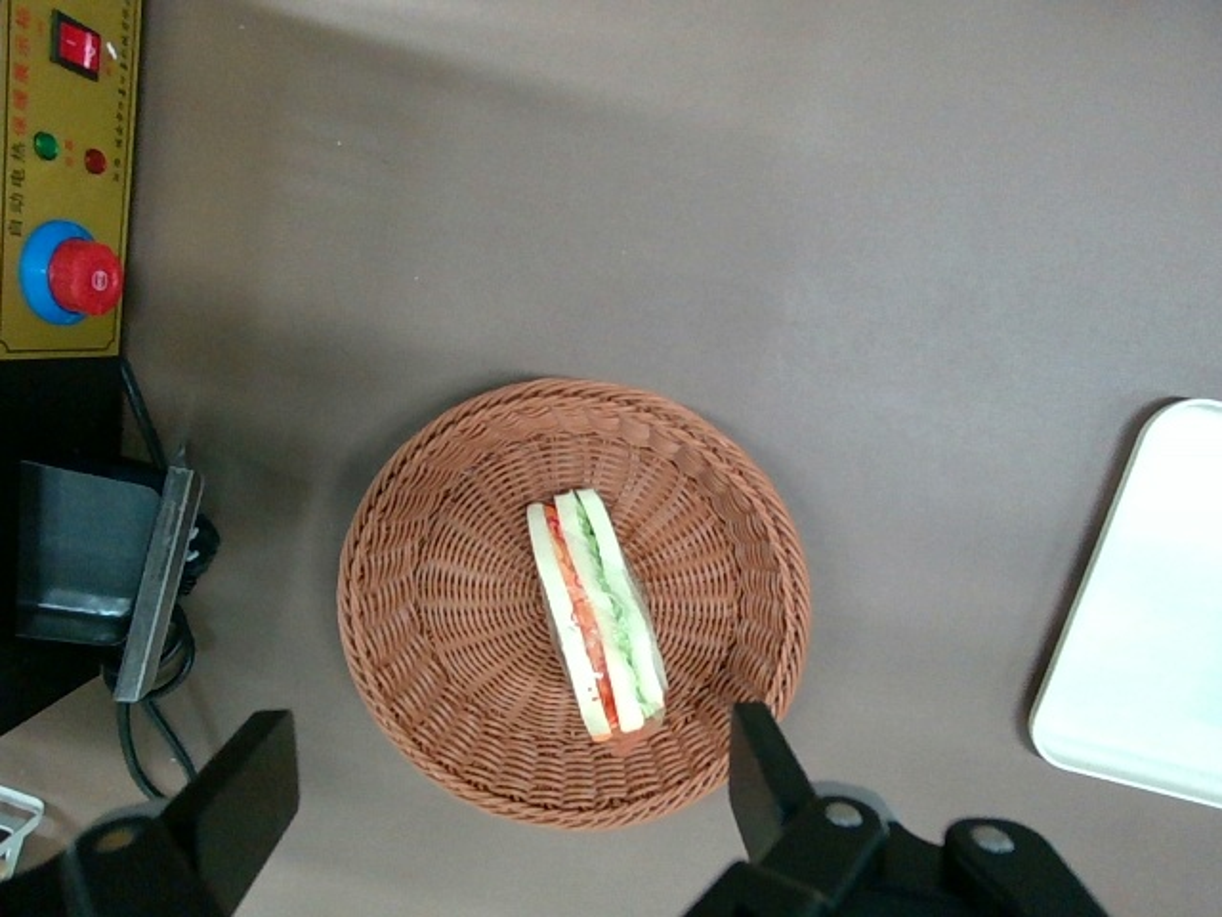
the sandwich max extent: 15.1 centimetres.
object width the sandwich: 5.2 centimetres.
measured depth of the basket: 50.1 centimetres.
